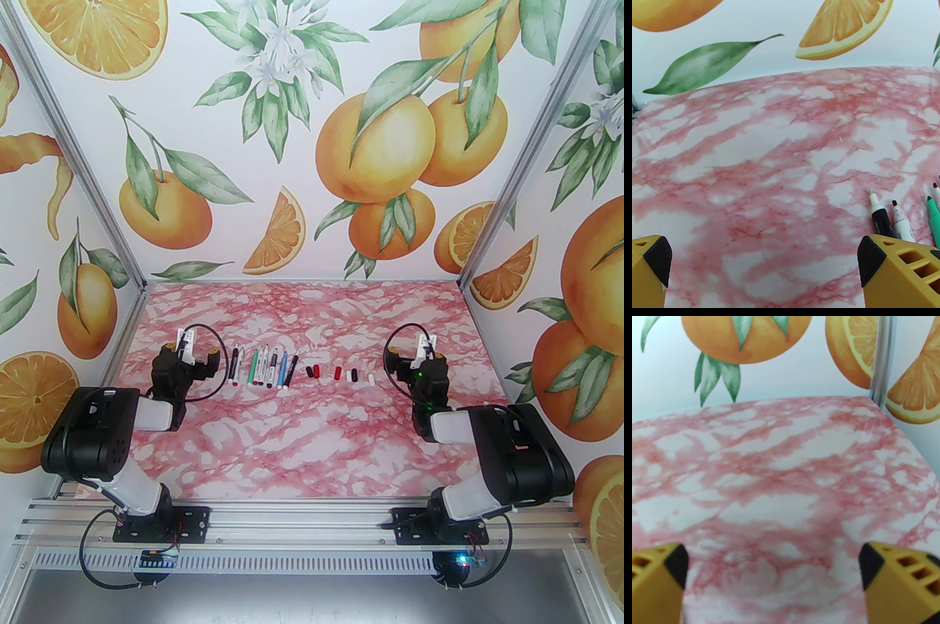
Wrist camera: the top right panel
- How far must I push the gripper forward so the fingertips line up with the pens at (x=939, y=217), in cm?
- 2.4 cm
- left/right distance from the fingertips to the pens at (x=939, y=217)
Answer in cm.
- 17.1 cm to the right
